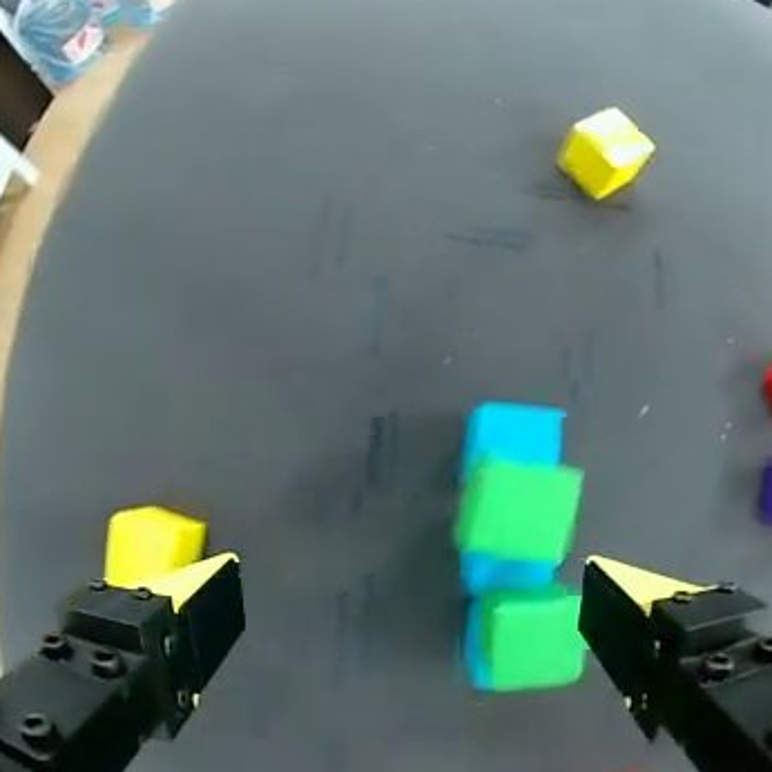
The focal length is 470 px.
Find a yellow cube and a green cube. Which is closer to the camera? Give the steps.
Yellow cube: pixel (603, 152), depth ≈ 18.6 cm
Green cube: pixel (518, 505), depth ≈ 13.3 cm
Comparison: 13.3 < 18.6
Answer: green cube
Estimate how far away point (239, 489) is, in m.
0.19
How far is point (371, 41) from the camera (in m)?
0.23
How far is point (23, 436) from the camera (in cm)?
18.8
